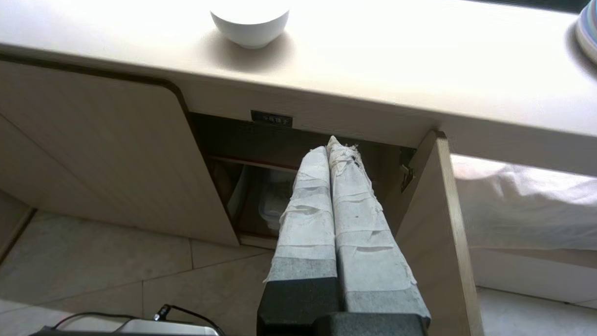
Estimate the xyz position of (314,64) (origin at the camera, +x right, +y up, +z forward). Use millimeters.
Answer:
(24, 144, 442)

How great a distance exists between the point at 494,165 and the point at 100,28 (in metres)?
0.797

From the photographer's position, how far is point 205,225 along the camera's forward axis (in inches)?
40.02

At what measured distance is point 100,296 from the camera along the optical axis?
45.05 inches

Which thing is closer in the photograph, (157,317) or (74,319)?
(157,317)

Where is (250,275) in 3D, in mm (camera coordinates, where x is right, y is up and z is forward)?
(-179, -407, 1194)

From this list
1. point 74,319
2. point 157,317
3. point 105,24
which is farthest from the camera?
point 74,319

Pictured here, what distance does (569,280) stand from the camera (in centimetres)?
98.1

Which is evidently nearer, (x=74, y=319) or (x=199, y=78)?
(x=199, y=78)

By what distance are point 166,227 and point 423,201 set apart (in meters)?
0.965

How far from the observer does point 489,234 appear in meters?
0.826

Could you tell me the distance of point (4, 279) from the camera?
1162mm

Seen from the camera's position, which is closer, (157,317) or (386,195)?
(386,195)

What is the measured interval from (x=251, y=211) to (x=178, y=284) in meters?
0.385

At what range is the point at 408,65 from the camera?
1.477 ft

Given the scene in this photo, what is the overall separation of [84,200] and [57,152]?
35.8 cm

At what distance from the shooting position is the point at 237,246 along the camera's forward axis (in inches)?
48.86

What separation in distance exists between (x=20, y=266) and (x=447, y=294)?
1.481m

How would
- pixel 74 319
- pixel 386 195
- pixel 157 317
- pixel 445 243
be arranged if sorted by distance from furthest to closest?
pixel 74 319, pixel 157 317, pixel 386 195, pixel 445 243

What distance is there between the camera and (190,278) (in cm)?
118.2

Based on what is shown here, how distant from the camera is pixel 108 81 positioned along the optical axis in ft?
1.538

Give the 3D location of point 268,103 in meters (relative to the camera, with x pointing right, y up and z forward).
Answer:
(-0.042, 0.094, 0.463)

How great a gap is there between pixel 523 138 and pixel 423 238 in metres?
0.195
